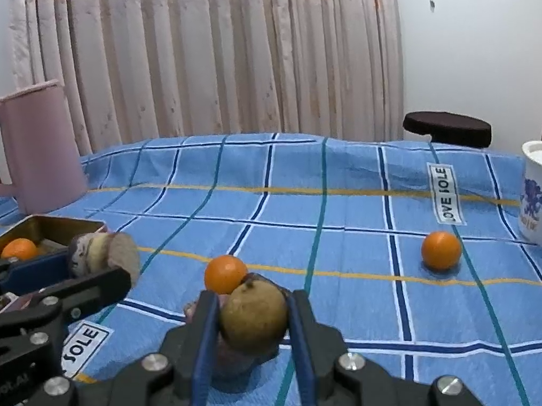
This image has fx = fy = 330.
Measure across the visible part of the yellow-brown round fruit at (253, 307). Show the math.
Physical size ≈ 2.8 cm
Opposite edges: (253, 279), (253, 354)
Size in the image = 354 − 279 = 75 px
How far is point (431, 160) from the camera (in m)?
0.370
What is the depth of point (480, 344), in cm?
16.9
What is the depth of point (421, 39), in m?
1.992
